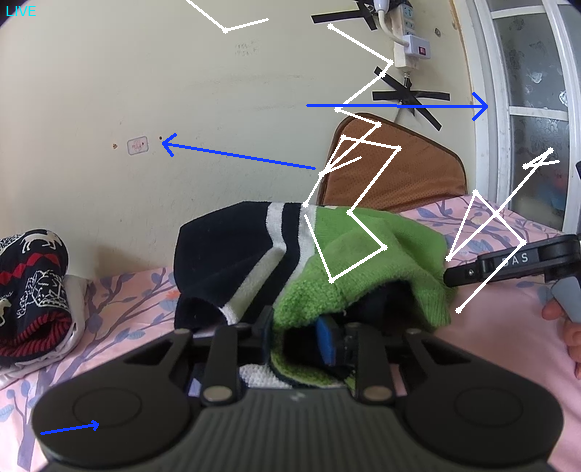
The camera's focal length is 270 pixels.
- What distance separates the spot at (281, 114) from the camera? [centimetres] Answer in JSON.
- {"result_cm": 40.2}
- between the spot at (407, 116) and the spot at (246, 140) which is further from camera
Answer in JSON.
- {"result": "spot at (407, 116)"}
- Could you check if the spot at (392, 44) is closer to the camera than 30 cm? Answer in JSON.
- {"result": false}
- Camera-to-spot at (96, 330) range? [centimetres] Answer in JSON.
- {"result_cm": 25.7}
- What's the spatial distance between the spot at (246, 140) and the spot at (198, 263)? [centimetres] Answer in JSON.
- {"result_cm": 21.9}
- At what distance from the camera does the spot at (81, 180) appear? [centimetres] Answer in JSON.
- {"result_cm": 31.9}
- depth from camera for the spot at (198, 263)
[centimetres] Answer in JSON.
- {"result_cm": 28.6}
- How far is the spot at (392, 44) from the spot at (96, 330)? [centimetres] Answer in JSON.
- {"result_cm": 69.5}
